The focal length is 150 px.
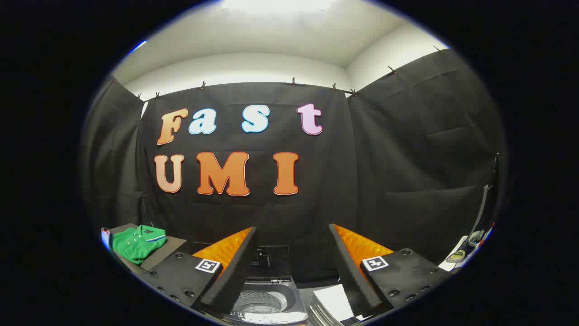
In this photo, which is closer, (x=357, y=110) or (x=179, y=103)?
(x=179, y=103)

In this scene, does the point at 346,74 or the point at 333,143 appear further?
the point at 346,74

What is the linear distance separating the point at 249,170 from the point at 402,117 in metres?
1.226

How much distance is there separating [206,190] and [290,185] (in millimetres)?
606

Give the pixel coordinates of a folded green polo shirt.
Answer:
(138, 243)

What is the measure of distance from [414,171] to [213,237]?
60.88 inches

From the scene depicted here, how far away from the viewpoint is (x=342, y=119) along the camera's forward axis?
4.027ft

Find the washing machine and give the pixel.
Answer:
[267, 303]

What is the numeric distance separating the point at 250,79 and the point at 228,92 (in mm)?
372

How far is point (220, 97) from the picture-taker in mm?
990

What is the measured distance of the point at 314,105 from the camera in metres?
1.179

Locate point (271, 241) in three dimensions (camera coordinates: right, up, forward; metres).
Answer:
(-0.165, -0.633, 0.924)

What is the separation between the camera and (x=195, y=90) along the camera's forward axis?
3.081ft

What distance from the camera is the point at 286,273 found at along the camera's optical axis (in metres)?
0.450

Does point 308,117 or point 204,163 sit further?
point 308,117

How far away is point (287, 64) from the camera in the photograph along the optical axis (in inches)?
53.96

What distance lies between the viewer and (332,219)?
1052 millimetres

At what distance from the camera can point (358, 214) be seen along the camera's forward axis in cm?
111.7

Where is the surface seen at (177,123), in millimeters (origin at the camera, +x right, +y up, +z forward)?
(-985, 410, 876)
